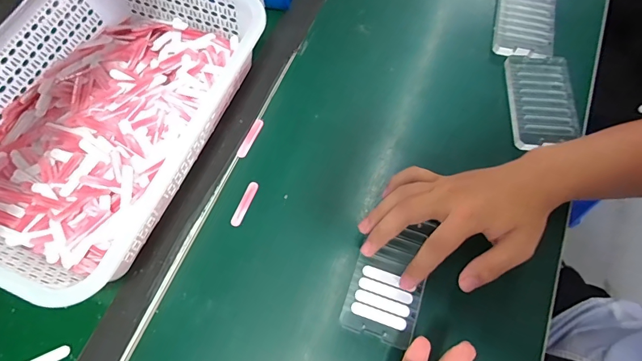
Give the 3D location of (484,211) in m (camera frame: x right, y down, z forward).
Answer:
(0.138, 0.026, 0.328)

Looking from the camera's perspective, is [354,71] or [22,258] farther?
[354,71]

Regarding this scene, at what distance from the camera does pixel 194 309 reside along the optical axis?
1.226ft

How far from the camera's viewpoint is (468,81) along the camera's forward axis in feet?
1.58

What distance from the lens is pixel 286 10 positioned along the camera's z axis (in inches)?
20.44

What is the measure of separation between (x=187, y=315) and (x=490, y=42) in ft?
1.57

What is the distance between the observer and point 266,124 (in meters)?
0.45

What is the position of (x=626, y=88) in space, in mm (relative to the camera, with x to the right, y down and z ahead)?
(543, -164, 690)

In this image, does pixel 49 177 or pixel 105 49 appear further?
pixel 105 49

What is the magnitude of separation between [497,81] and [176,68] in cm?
39.1

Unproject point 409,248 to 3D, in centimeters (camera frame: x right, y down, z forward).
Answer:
(8.7, 6.7, 38.2)

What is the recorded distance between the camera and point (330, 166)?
1.398ft

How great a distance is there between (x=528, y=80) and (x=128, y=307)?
0.50 m

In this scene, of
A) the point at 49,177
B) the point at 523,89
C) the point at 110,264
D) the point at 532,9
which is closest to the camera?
the point at 110,264

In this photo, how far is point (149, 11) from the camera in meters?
0.50

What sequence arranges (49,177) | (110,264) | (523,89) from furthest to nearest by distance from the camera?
(523,89)
(49,177)
(110,264)

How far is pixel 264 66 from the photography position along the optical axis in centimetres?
49.1

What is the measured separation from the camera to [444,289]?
0.37m

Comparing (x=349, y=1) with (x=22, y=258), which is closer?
(x=22, y=258)

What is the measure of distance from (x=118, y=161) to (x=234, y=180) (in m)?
0.13

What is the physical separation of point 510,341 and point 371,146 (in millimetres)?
234

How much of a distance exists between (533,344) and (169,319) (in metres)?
0.34

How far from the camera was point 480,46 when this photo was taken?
1.634 ft
